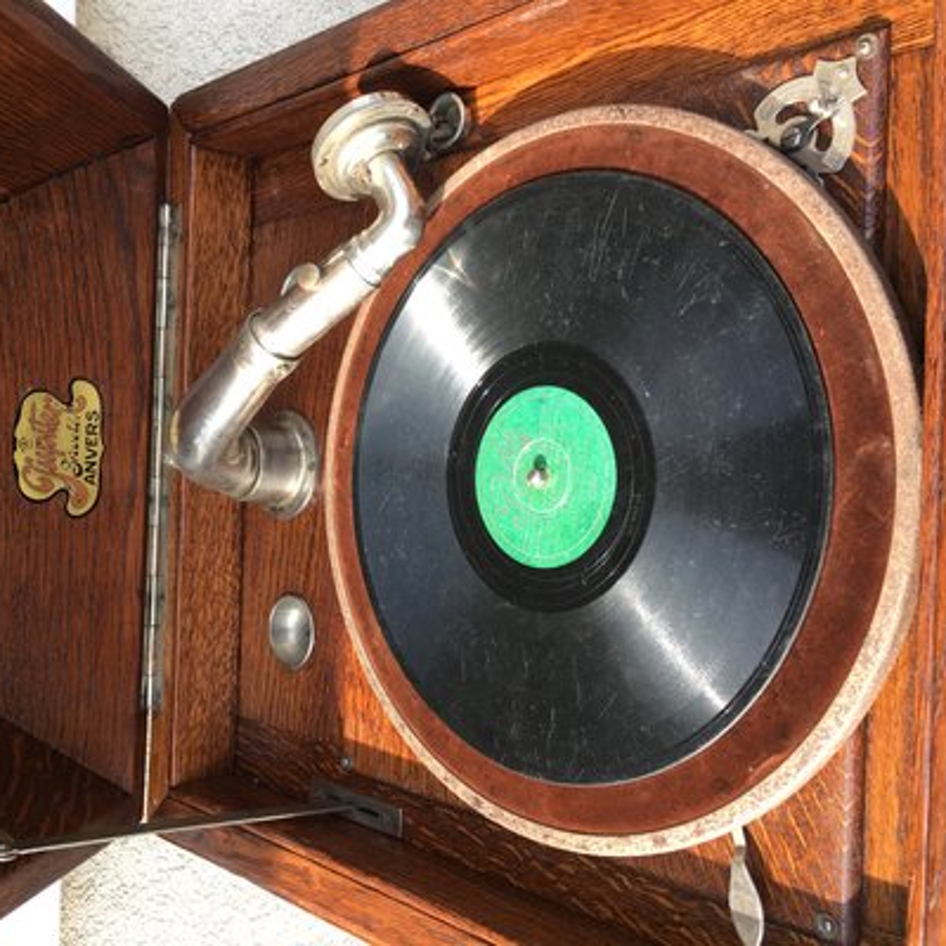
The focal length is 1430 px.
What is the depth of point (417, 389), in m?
0.639
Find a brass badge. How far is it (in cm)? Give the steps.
Location: (60, 448)
Edges: (67, 512), (76, 379)
Span in pixels = sqrt((76 - 67)^2 + (512 - 379)^2) = 133 px
Actual span ≈ 7.2 cm
Distance from the camera = focal length * actual span / span in pixels = 1430 * 7.2 / 133 = 77.4 cm
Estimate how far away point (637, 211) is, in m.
0.561
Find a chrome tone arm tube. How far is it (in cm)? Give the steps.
Location: (303, 315)
Edges: (218, 490), (407, 102)
Span in pixels = sqrt((407 - 218)^2 + (490 - 102)^2) = 432 px
Actual span ≈ 18.8 cm
Distance from the camera = focal length * actual span / span in pixels = 1430 * 18.8 / 432 = 62.2 cm
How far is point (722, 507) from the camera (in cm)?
53.5
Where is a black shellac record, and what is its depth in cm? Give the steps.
Location: (635, 459)
Edges: (578, 781), (606, 171)
Span in pixels = sqrt((606 - 578)^2 + (781 - 171)^2) = 611 px
Actual span ≈ 24.4 cm
Distance from the camera = focal length * actual span / span in pixels = 1430 * 24.4 / 611 = 57.1 cm
